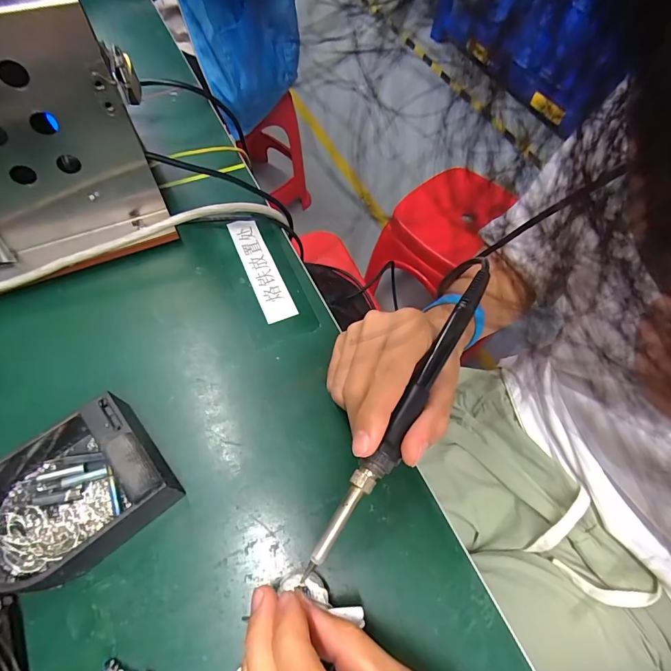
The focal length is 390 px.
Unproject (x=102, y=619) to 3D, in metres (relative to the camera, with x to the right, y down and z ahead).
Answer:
(-0.128, 0.155, 0.216)

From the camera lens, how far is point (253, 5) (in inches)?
29.87

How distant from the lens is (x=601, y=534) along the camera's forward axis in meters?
0.373

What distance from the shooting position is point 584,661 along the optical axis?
0.351 meters

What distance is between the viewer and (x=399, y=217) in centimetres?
83.7

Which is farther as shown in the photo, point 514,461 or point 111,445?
point 514,461

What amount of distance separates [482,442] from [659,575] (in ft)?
0.576

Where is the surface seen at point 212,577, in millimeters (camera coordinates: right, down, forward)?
(-70, 139, 226)

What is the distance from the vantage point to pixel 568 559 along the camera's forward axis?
373 millimetres

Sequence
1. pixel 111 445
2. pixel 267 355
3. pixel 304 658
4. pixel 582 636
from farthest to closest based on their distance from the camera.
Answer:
pixel 582 636, pixel 267 355, pixel 111 445, pixel 304 658

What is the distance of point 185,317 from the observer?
0.310m

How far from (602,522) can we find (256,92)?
1.051m

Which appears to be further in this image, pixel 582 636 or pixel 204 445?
pixel 582 636

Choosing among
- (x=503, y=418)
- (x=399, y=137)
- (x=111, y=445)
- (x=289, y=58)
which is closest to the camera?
(x=111, y=445)

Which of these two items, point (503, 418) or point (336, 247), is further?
point (336, 247)

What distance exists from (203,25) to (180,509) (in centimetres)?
91.9

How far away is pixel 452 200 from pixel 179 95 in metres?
0.576

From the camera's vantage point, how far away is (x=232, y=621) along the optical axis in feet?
0.707

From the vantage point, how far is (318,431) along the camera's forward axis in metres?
0.272

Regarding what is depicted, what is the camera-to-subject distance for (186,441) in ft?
0.866

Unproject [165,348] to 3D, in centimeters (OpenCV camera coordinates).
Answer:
(-12.8, 1.0, 29.8)

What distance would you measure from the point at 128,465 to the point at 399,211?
2.479 feet

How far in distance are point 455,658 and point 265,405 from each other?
0.182 m
